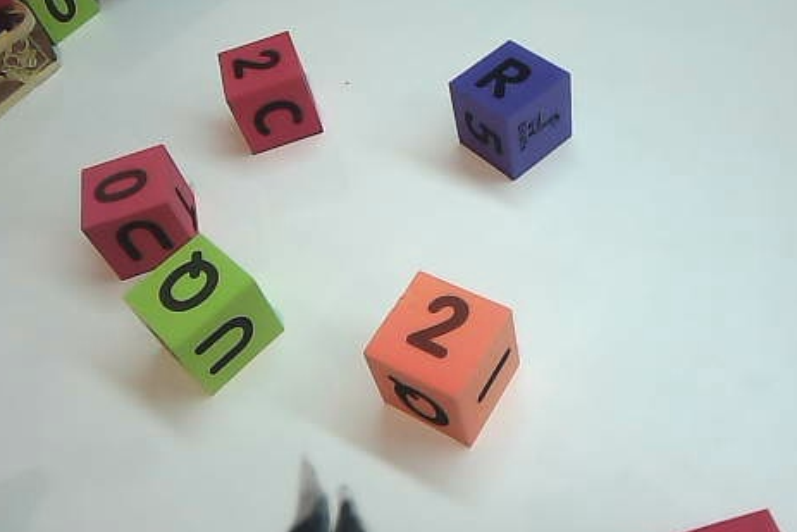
- Which way do you tap the lime-green block at (x=197, y=302), right or left in this view, to open the gap between it and the orange block at (x=441, y=355)?
= left
- To check whether a tray fits between them, you run a ruler from the lime-green block at (x=197, y=302) toward the orange block at (x=441, y=355). Which way in the picture does it point, left or right?
= right
